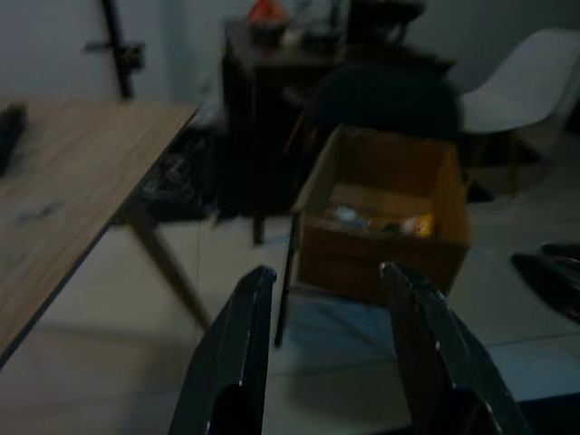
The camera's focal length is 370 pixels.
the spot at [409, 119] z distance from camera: 97.4 centimeters.
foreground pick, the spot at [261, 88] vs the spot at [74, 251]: The spot at [74, 251].
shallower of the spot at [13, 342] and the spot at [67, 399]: The spot at [13, 342].
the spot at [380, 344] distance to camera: 107.5 centimeters.
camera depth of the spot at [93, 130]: 59.3 centimeters.
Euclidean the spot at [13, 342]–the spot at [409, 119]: 93.5 centimeters.
